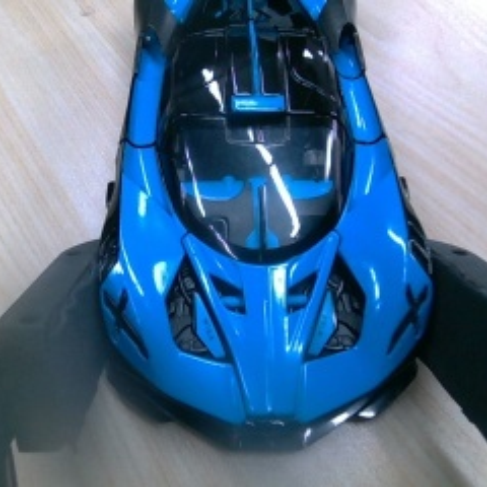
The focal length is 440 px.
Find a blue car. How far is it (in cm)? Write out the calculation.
Position in the image: (266, 287)
Edges: (106, 223), (419, 223)
Span in the image = 419 - 106 = 313 px
Actual span: about 5.8 cm
Depth = focal length * actual span / span in the image = 440 * 5.8 / 313 = 8.2 cm
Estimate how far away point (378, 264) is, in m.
0.076
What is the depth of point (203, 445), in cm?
9.3
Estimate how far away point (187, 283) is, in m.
0.076
